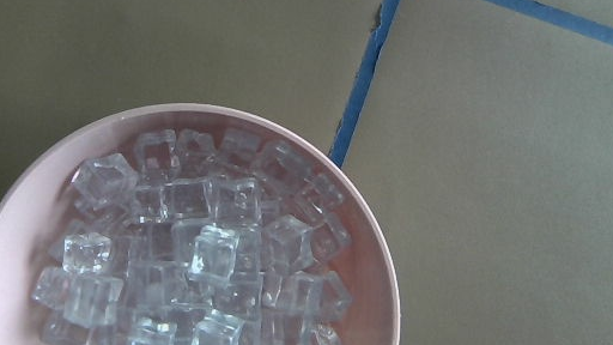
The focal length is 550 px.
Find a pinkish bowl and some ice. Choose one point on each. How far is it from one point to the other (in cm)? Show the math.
Pinkish bowl: at (30, 217), depth ~ 28.2 cm
Ice: at (102, 181), depth ~ 29.8 cm
Difference in the image plane ~ 3.5 cm
Depth difference = 29.8 - 28.2 = 1.6 cm
Distance = sqrt(difference in the image plane**2 + depth difference**2) = sqrt(3.5**2 + 1.6**2) = 3.8 cm
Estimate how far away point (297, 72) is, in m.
0.354
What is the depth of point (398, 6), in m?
0.353
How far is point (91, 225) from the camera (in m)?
0.301
